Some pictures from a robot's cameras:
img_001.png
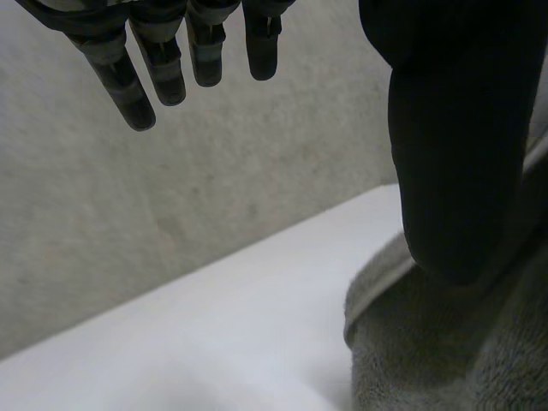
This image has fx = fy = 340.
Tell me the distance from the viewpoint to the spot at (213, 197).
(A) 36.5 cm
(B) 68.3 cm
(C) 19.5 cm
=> (B)
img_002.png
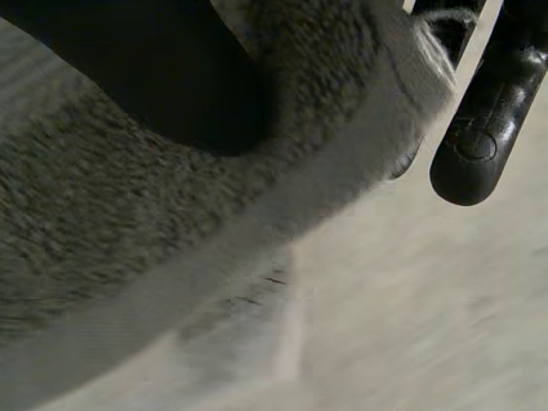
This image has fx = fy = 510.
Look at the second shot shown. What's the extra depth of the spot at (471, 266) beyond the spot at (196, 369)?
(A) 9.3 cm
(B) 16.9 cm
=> (A)
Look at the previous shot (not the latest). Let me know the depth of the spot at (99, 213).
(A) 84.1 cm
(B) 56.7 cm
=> (B)
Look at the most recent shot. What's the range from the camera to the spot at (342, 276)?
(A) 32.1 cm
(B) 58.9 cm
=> (B)
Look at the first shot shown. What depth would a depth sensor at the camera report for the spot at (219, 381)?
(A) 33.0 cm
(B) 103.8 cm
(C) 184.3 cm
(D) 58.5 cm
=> (A)
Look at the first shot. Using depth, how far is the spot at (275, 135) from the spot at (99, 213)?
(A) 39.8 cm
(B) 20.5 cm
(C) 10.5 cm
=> (A)
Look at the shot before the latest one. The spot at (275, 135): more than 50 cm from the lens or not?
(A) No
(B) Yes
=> (B)
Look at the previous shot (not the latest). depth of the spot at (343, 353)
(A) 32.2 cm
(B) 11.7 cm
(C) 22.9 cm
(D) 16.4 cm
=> (A)
